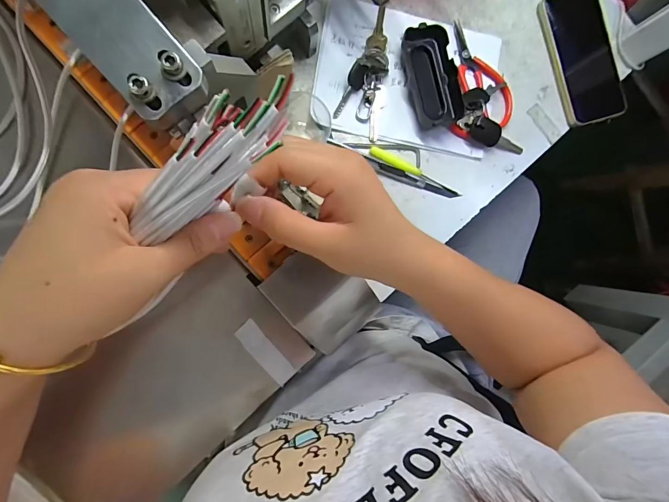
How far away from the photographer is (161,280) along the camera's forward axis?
170 millimetres

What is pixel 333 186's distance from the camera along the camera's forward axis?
0.627ft

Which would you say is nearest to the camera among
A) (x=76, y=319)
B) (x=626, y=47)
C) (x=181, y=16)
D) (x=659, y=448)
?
(x=76, y=319)

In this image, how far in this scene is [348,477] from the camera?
0.617ft

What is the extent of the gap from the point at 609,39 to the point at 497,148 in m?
0.210

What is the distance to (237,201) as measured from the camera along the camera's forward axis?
0.653 ft

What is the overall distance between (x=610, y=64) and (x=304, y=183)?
1.623 ft

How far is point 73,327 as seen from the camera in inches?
5.92

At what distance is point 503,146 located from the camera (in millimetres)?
427

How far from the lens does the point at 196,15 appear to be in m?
0.233

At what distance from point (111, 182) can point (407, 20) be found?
0.385 metres

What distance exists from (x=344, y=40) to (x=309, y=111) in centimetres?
9.5

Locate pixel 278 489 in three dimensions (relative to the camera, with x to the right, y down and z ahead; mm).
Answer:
(-30, 128, 191)

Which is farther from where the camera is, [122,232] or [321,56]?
[321,56]

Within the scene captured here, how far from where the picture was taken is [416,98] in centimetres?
41.7

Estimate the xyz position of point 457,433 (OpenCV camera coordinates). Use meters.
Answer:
(0.069, 0.103, 0.201)

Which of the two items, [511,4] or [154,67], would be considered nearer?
[154,67]

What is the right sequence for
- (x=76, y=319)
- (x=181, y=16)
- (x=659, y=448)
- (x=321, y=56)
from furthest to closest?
(x=321, y=56)
(x=181, y=16)
(x=659, y=448)
(x=76, y=319)

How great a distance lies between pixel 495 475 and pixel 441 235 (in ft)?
0.935

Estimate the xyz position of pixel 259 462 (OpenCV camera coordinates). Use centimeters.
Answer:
(-4.5, 12.7, 21.4)

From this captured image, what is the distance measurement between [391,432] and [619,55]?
0.545 metres

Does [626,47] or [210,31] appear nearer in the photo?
[210,31]

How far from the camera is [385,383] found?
12.43 inches
